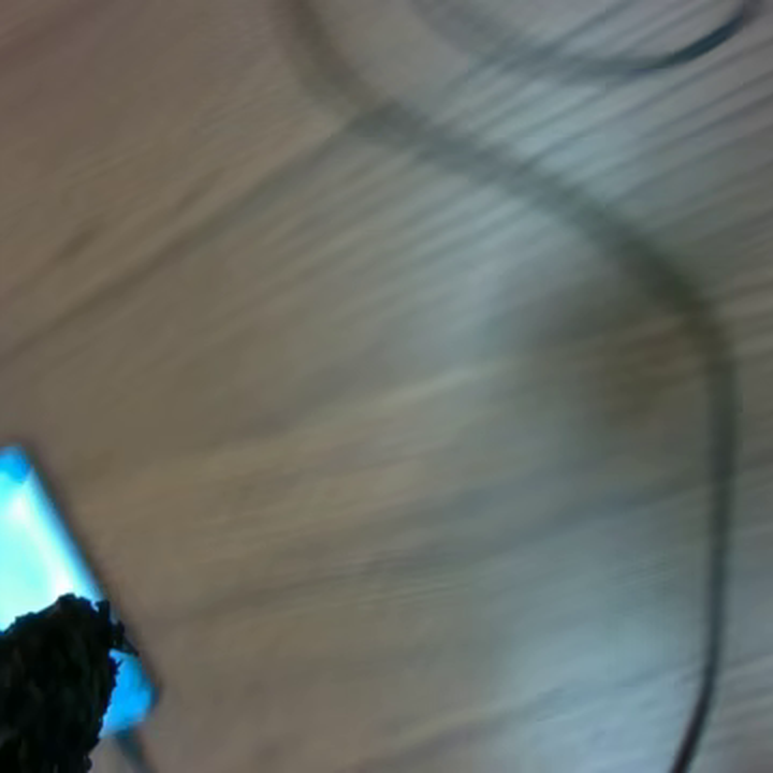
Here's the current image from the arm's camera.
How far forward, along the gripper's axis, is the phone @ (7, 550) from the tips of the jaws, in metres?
Roughly 0.225 metres.
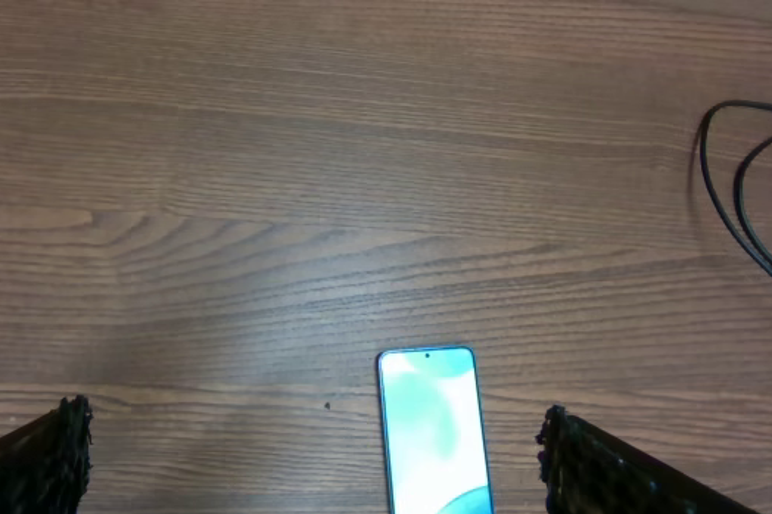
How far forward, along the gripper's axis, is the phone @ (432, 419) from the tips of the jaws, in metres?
Roughly 0.193 metres.
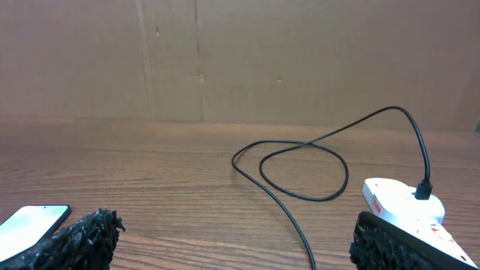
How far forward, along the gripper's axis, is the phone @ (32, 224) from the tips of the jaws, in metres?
Roughly 0.170 metres.
